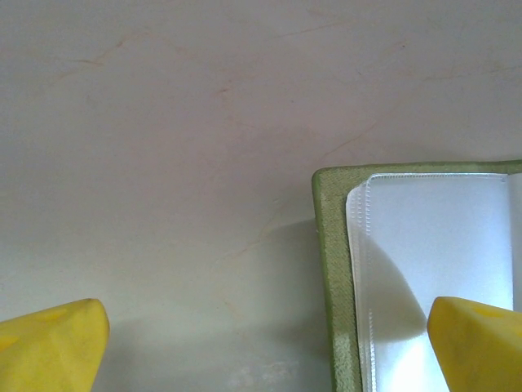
please estimate depth for the worktop at (164, 122)
Answer in inches. Answer: 4.7
I want to know how far point (62, 194) is from the worktop at (164, 122). Answer in inches. Answer: 1.8
What is the depth value of point (413, 291) in inches? Answer: 4.6
Looking at this photo, what's the depth of point (236, 59) in inches? Answer: 4.8
Find the depth of point (250, 342). Answer in inches. Answer: 4.7
Find the depth of point (361, 121). Answer in inches. Answer: 4.8
